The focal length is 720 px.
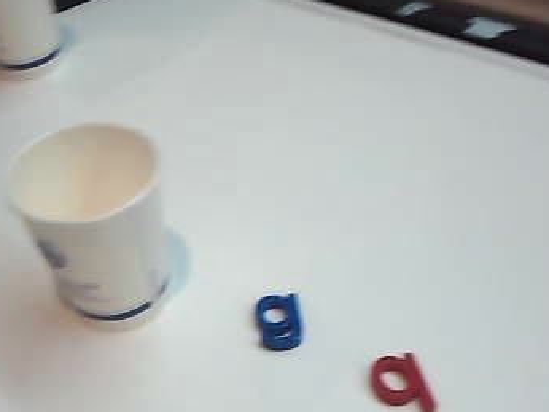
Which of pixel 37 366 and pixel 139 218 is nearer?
pixel 139 218

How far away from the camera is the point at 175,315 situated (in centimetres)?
36.3

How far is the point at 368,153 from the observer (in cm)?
46.0

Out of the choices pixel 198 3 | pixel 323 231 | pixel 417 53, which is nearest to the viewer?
pixel 323 231

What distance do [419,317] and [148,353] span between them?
133 mm

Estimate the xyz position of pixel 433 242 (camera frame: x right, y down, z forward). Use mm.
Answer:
(85, 20, 396)

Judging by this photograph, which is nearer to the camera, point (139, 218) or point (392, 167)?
point (139, 218)

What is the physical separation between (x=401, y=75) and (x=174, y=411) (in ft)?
1.02

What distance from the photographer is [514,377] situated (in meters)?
0.33

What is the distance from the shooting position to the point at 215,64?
555 millimetres

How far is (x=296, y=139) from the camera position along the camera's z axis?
476 mm

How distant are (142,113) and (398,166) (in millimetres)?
183

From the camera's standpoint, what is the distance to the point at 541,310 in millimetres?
357

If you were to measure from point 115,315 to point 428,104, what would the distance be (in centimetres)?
26.6

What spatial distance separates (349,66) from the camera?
0.54 meters

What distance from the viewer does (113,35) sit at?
0.60m

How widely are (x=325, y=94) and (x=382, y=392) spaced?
253mm

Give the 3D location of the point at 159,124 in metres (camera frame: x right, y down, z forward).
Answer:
(-0.079, -0.056, 0.496)

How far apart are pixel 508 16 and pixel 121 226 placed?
0.40 meters

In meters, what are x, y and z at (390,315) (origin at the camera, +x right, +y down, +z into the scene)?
(0.057, 0.054, 0.358)

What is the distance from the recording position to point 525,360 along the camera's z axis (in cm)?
33.5

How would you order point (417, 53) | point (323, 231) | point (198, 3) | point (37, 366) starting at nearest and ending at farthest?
point (37, 366) < point (323, 231) < point (417, 53) < point (198, 3)

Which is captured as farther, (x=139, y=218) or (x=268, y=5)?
(x=268, y=5)
